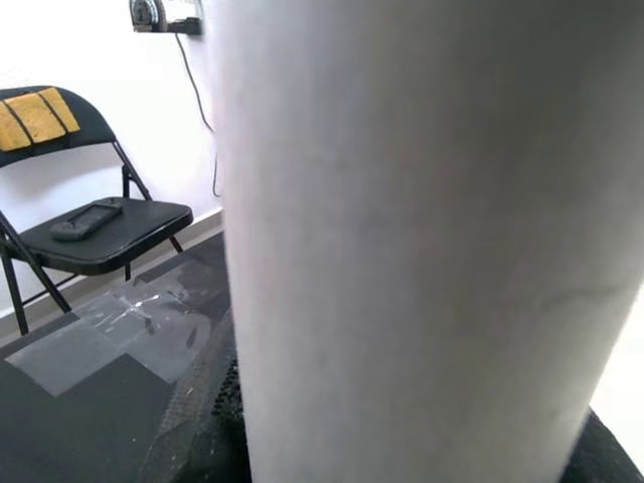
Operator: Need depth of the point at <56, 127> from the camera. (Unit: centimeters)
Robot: About 95.4 centimeters
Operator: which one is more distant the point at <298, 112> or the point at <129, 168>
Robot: The point at <129, 168>
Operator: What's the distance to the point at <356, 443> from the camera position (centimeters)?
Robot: About 6.1 centimeters
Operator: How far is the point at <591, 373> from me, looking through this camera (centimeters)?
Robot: About 6.0 centimeters
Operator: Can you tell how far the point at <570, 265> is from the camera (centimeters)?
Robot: About 4.9 centimeters
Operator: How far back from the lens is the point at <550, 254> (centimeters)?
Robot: About 4.8 centimeters
